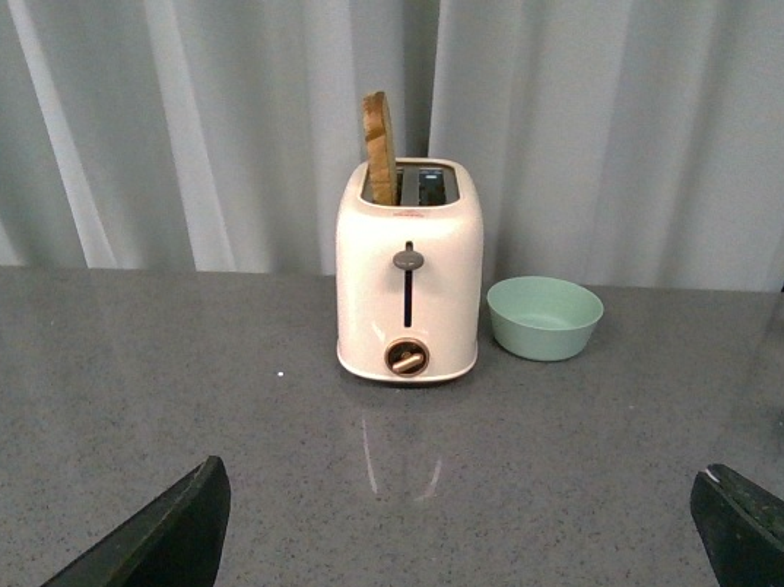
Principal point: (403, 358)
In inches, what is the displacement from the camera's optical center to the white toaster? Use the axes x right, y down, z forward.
0.2, -3.0, 17.6
